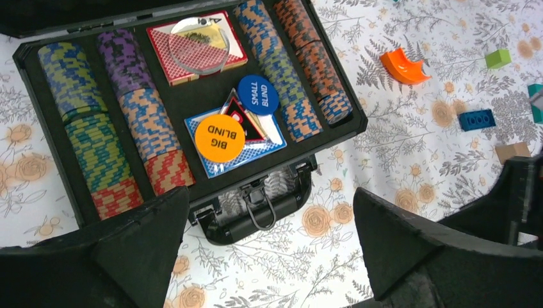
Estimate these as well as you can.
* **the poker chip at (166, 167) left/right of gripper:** left
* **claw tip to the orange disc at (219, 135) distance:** 137 mm
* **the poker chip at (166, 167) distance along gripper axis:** 77 mm
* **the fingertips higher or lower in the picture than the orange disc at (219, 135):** lower
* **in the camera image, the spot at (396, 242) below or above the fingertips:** below
